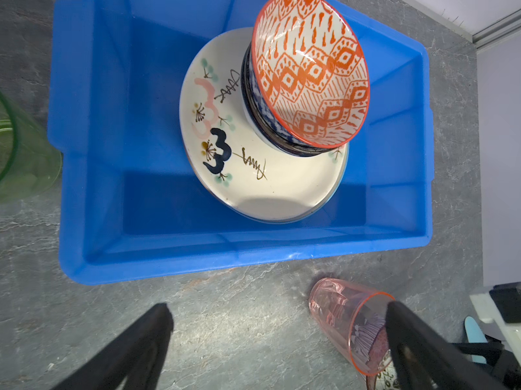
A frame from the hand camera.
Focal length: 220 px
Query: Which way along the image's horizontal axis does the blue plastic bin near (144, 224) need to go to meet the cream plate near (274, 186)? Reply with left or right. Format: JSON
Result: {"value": "right"}
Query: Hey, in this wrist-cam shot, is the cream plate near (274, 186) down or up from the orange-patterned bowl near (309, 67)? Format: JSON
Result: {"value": "down"}
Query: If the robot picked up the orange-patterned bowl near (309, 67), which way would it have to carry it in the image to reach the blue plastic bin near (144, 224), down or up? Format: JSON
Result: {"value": "down"}
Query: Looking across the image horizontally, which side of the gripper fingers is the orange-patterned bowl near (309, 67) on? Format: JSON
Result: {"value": "right"}
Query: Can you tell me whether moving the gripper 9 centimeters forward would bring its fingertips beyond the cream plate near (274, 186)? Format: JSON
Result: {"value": false}
